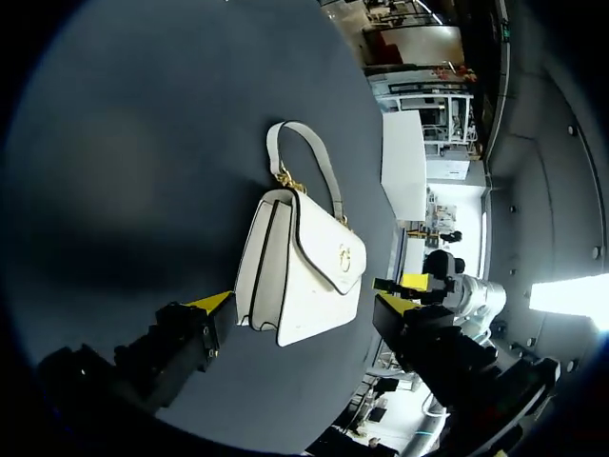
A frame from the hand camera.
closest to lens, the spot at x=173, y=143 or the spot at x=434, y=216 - The spot at x=173, y=143.
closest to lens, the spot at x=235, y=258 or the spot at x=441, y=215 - The spot at x=235, y=258.
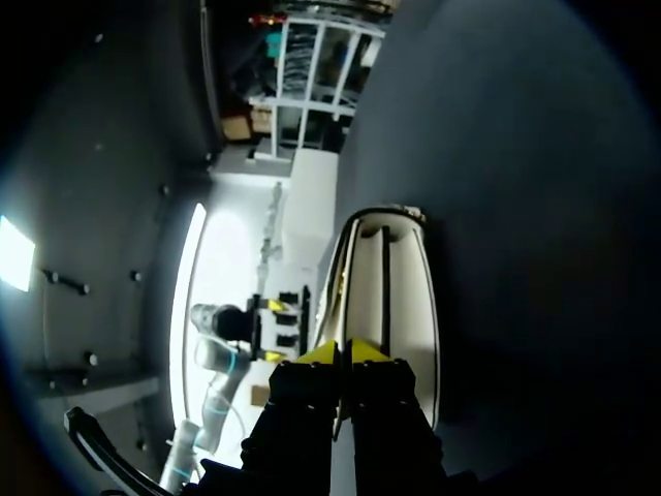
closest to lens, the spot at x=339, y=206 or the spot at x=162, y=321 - The spot at x=339, y=206.
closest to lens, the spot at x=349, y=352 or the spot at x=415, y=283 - The spot at x=349, y=352.
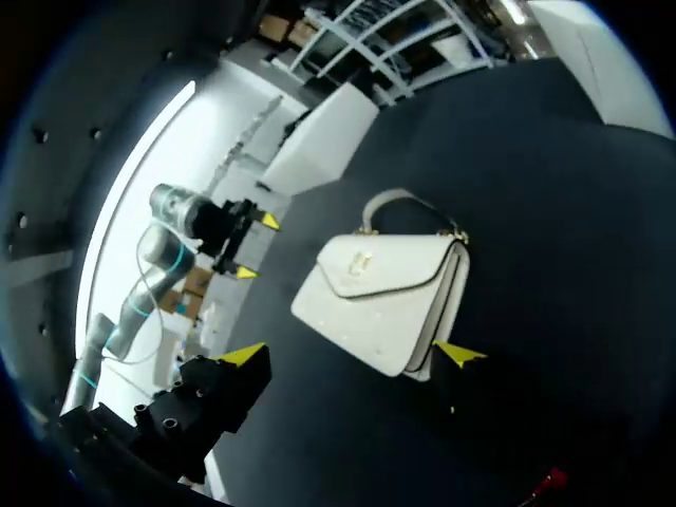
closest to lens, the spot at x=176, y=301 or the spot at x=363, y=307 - The spot at x=363, y=307.
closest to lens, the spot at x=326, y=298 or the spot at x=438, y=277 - The spot at x=438, y=277.
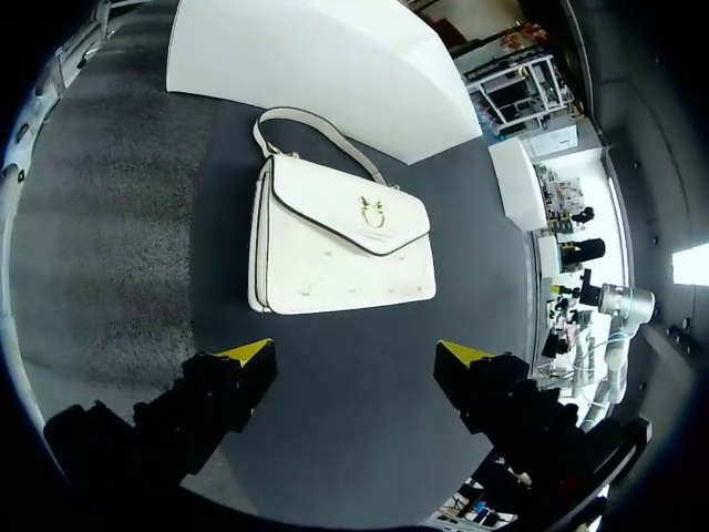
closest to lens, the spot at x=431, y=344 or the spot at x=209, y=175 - The spot at x=209, y=175.
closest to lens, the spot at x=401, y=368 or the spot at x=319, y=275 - The spot at x=319, y=275.
